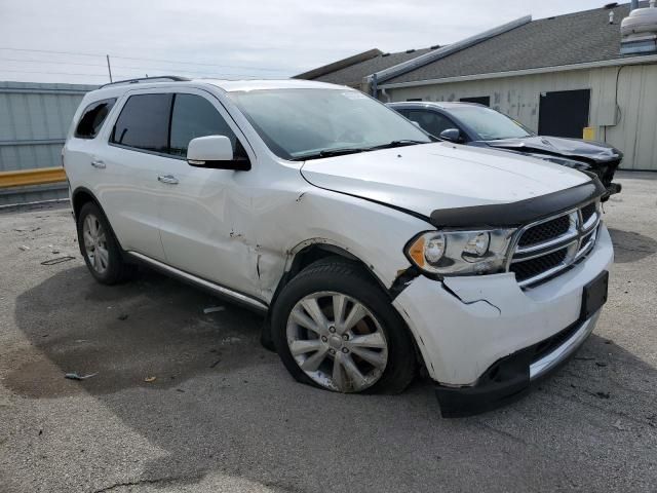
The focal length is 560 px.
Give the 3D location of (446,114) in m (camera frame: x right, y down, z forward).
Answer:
(1.62, -1.82, 7.68)

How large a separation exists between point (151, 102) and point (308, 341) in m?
2.57

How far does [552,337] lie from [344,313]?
1.05 meters

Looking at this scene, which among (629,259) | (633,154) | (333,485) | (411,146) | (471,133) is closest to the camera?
(333,485)

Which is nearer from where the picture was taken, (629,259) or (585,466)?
(585,466)

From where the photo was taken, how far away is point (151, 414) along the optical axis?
308 cm

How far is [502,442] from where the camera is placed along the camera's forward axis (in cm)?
269

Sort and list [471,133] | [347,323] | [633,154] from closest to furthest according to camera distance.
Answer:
1. [347,323]
2. [471,133]
3. [633,154]

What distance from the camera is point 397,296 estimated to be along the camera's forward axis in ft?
8.58

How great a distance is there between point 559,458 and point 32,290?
16.5 feet

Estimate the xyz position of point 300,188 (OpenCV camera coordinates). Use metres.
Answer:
(-0.16, -0.32, 3.07)

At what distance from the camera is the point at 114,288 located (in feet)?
17.9

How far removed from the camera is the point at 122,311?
4797 mm

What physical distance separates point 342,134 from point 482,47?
18.4m

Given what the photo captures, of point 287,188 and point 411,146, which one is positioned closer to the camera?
point 287,188

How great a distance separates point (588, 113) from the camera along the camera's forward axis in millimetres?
15297

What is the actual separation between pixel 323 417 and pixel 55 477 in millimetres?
1300

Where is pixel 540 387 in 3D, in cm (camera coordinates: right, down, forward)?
(120, 80, 317)

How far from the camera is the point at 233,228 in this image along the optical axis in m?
3.50

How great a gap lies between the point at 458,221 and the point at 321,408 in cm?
129

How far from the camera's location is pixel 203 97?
3.95 metres

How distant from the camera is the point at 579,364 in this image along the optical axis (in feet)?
11.3

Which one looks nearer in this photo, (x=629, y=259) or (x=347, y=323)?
(x=347, y=323)
